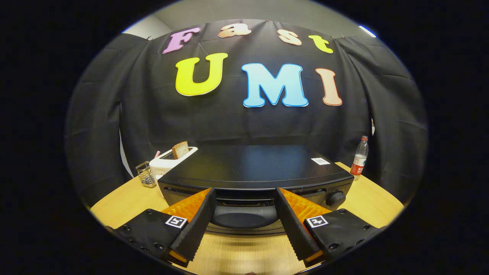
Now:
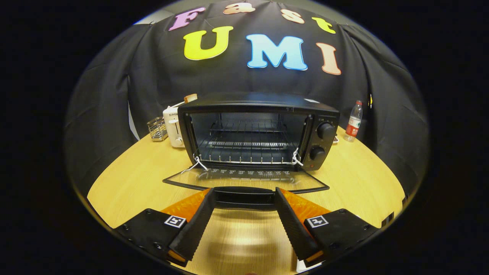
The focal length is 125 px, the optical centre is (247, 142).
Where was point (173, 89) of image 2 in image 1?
[164, 128]
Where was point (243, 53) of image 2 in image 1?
[238, 88]
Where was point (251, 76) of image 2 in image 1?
[247, 117]
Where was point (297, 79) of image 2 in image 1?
[297, 117]
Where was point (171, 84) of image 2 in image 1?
[162, 122]
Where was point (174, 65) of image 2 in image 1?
[166, 99]
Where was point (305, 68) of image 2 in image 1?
[305, 103]
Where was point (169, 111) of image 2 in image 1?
[156, 164]
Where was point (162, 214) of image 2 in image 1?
on the gripper
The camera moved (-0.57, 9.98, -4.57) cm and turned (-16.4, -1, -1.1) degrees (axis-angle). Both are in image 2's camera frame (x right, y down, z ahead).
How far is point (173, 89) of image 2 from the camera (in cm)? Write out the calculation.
In image 1: (164, 128)
Lens distortion: too large to triangulate
Depth by eye ≈ 59.6 cm
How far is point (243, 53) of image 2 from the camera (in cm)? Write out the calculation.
In image 1: (238, 88)
Lens distortion: too large to triangulate
Depth by eye ≈ 51.4 cm
